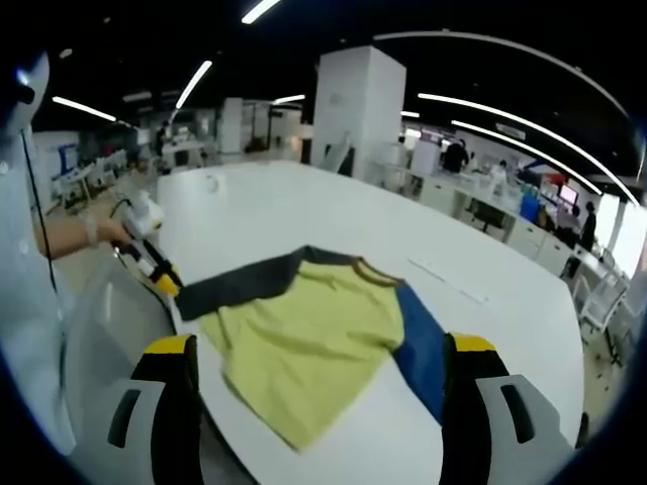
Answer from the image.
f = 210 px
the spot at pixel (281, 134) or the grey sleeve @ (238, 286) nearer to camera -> The nearer one is the grey sleeve @ (238, 286).
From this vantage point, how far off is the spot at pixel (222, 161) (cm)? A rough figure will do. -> Looks like 548 cm.
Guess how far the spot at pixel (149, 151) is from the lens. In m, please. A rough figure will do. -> It's about 3.96 m away.
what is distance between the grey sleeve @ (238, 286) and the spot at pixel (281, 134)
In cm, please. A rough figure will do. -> Roughly 682 cm.
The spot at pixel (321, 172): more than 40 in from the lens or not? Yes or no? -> Yes
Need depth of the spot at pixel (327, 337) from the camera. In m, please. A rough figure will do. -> I'd estimate 0.32 m.
